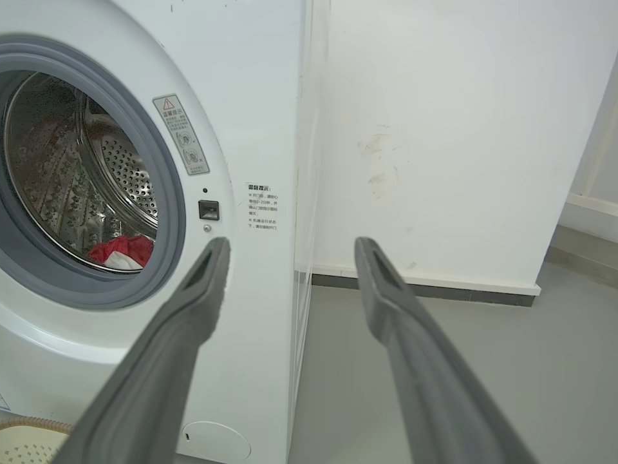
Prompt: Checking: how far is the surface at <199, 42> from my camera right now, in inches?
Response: The camera is 10.2 inches from the surface at <199, 42>.

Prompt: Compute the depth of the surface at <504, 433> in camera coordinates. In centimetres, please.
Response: The depth is 5.6 centimetres.

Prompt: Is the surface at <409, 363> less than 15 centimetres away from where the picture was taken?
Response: Yes

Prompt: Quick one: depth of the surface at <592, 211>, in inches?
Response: 52.8 inches, roughly.

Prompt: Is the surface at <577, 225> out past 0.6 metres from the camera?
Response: Yes

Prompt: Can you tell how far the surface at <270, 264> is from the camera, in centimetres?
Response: 34.5 centimetres or so.

